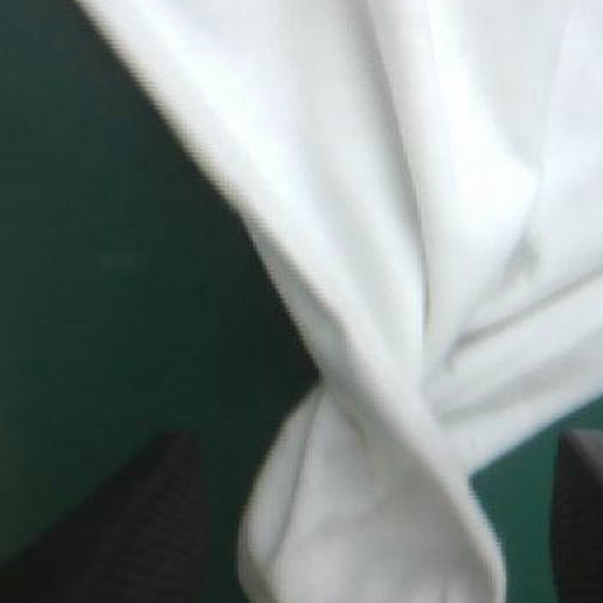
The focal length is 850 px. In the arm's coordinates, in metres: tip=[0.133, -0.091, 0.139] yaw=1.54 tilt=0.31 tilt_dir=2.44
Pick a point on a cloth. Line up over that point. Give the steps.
Cloth: at (529, 141)
Spot straight below the gripper: (331, 393)
Error right in the image: about 0.044 m
Error up in the image: about 0.050 m
Image right, in the arm's axes = (cos(yaw), sin(yaw)) = (cos(1.54), sin(1.54)) = (0.031, 1.000)
Image up, in the arm's axes = (-sin(yaw), cos(yaw)) = (-1.000, 0.031)
Move = error right * image right + error up * image up = 0.044 * (0.031, 1.000) + 0.050 * (-1.000, 0.031) = (-0.049, 0.046) m
Target = tip + move = (0.133, -0.091) + (-0.049, 0.046) = (0.084, -0.045) m
Distance to move = sqrt((-0.049)^2 + 0.046^2) = 0.067 m
Lined up already (within 0.02 m)? 0.067 >= 0.02, so no
